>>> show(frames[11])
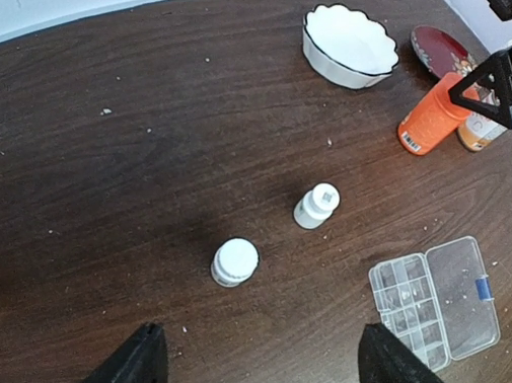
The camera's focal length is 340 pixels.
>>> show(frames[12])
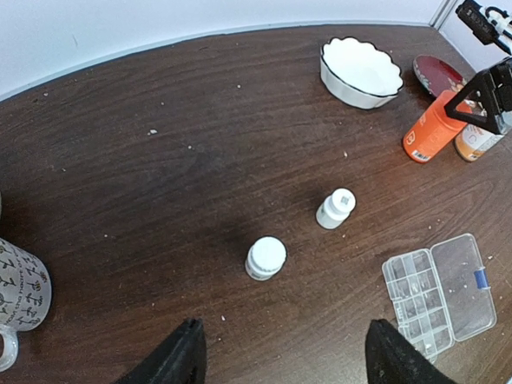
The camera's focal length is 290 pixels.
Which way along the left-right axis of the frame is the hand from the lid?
left

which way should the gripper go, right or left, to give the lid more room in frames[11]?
left

